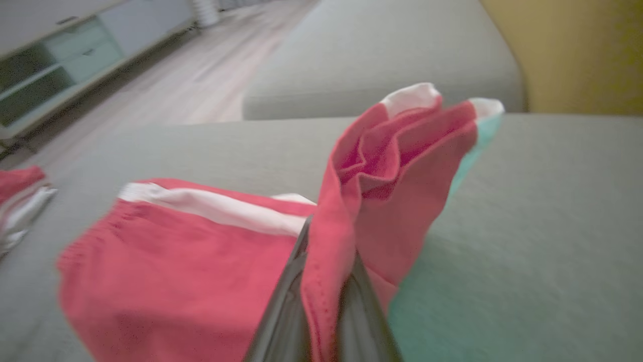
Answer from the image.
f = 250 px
Prompt: Please determine whether point (x=232, y=242) is closer to the camera than point (x=159, y=139).
Response: yes

Prompt: Tell me which of point (x=182, y=57) and point (x=57, y=42) is more distant from the lens.
Response: point (x=182, y=57)

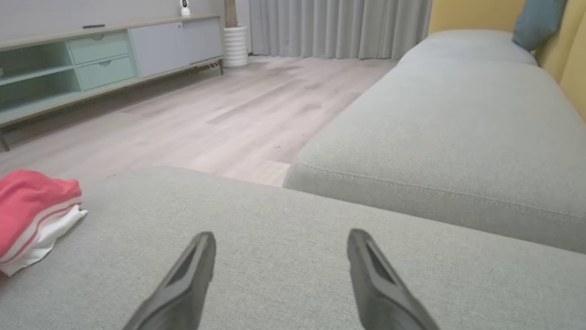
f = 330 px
Prompt: Please determine whether point (x=463, y=51) is closer to the camera than point (x=354, y=1).
Response: yes

Prompt: Tell me which of point (x=255, y=118) and point (x=402, y=245) is more distant from the lens.
Response: point (x=255, y=118)

